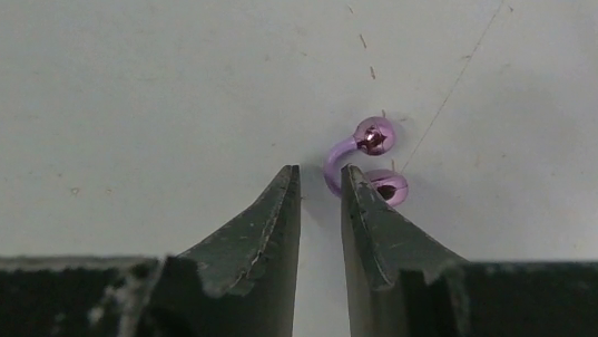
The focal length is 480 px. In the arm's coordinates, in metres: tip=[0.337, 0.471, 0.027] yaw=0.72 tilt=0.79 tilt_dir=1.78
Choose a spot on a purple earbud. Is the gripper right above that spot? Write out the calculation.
Purple earbud: pixel (371, 140)
Spot straight below the gripper: (311, 170)
Error right in the image ≈ 0.022 m
Error up in the image ≈ 0.007 m
Image right, in the arm's axes = (cos(yaw), sin(yaw)) = (cos(0.72), sin(0.72)) = (0.752, 0.659)
Image up, in the arm's axes = (-sin(yaw), cos(yaw)) = (-0.659, 0.752)
Move = error right × image right + error up × image up = 0.022 × (0.752, 0.659) + 0.007 × (-0.659, 0.752) = (0.012, 0.020) m
New position = tip + move = (0.337, 0.471) + (0.012, 0.020) = (0.349, 0.491) m
Distance to move = √(0.012² + 0.020²) = 0.023 m
Lined up (within 0.02 m)? 0.023 ≥ 0.02, so no
